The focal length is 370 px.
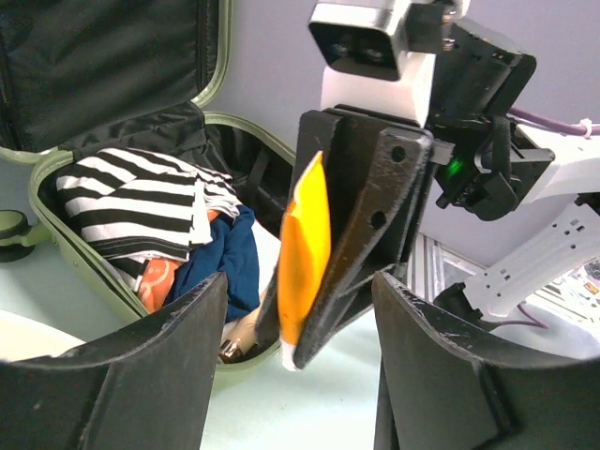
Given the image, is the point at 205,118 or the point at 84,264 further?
the point at 205,118

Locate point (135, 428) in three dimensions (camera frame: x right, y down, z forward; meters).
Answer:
(-0.032, 0.039, 0.070)

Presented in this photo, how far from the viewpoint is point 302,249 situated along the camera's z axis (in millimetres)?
158

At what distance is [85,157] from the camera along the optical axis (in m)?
0.517

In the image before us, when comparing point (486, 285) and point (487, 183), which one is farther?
point (486, 285)

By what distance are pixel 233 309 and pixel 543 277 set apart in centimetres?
40.2

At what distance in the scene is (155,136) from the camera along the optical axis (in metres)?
0.612

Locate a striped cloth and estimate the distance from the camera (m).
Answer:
(141,202), 0.459 m

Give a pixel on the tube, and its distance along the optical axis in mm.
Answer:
[305, 253], 160 mm

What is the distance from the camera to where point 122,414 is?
65mm

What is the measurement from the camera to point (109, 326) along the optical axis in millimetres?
471

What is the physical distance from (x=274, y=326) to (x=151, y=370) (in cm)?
12.1

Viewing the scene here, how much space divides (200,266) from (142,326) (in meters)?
0.360

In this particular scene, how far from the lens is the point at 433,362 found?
78 mm

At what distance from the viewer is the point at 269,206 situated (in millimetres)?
692

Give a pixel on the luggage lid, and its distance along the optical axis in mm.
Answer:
(94, 56), 495 mm

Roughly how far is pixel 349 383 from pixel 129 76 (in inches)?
22.56

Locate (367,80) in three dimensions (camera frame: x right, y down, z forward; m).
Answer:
(0.033, -0.076, 0.188)

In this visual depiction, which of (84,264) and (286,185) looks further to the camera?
(286,185)

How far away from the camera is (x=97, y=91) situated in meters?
0.525
